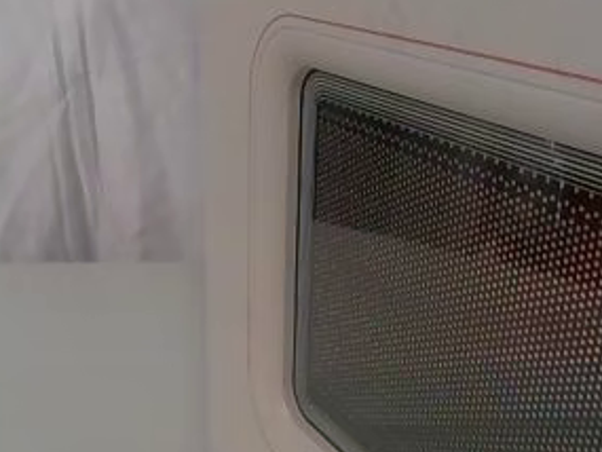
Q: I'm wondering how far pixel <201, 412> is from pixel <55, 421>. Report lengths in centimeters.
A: 7.7 centimeters.
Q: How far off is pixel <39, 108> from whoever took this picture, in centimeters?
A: 66.7 centimeters.
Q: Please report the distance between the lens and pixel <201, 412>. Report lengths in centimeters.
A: 44.9 centimeters.
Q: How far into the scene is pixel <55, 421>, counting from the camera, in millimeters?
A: 441 millimeters.
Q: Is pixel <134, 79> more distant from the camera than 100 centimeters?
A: No.
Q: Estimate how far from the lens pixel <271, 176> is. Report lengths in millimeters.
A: 283 millimeters.
